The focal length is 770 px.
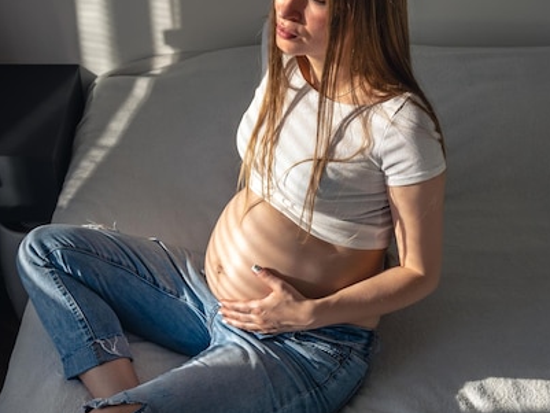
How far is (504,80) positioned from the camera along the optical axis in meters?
1.73

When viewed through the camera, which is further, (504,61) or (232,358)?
(504,61)

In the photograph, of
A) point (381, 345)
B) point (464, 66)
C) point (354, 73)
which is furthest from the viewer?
point (464, 66)

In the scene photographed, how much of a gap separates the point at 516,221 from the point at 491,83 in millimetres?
359

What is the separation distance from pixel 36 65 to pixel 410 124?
44.9 inches

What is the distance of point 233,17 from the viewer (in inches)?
72.2

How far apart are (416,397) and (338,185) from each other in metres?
0.34

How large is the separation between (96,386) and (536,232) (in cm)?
90

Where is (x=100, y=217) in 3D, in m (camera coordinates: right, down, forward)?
(-0.32, 0.02, 1.43)

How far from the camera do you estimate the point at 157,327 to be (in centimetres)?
122

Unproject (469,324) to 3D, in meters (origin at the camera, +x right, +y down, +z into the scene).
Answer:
(0.33, 0.20, 1.29)

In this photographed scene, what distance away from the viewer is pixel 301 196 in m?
1.11

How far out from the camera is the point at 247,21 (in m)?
1.85

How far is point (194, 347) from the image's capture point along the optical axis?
1221mm

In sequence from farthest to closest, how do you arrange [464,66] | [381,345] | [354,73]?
1. [464,66]
2. [381,345]
3. [354,73]

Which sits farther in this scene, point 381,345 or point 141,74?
point 141,74

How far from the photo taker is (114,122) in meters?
1.68

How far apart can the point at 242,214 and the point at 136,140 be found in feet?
1.73

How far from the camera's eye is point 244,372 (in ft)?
3.45

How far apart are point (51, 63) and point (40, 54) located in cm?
3

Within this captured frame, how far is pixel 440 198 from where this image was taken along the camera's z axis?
1049mm

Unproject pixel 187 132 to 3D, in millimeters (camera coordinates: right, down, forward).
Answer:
(-187, -158, 1643)
